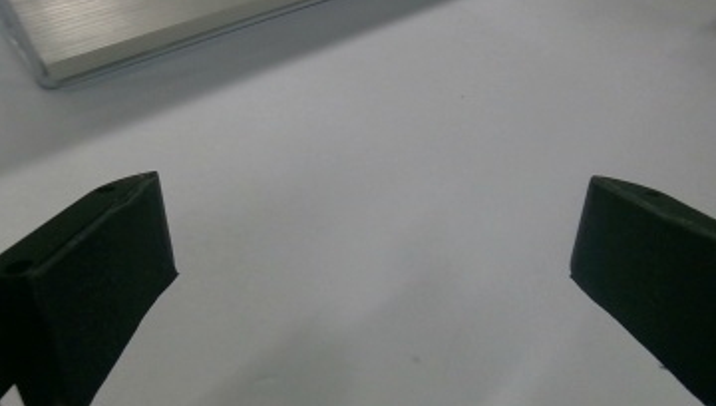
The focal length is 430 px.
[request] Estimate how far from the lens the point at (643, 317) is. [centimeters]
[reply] It's 8.0cm away.
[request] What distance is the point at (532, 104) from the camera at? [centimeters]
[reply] 23.9cm.
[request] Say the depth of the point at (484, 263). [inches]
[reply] That's 6.6in.
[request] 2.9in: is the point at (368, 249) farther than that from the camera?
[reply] yes
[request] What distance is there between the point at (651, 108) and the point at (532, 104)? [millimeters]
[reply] Looks like 71mm.
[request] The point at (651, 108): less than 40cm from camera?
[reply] yes
